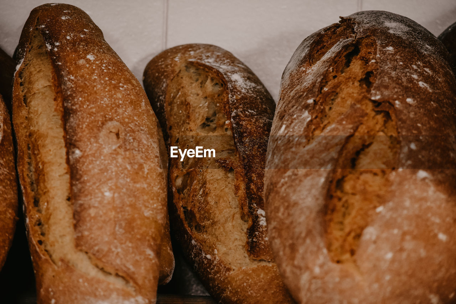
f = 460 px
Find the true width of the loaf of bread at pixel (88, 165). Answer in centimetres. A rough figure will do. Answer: 13
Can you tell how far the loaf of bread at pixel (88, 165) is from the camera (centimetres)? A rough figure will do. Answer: 39
